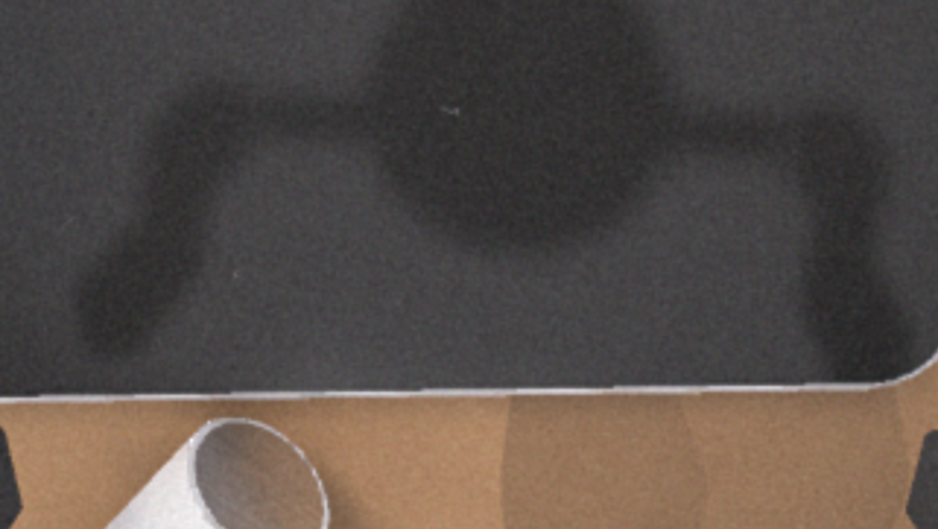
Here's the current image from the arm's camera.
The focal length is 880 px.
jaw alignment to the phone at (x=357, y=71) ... Left by 11 millimeters; up by 40 millimeters
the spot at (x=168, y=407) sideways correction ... Left by 41 millimeters
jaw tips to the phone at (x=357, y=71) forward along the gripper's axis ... 14 millimeters
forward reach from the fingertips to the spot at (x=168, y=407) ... 23 millimeters
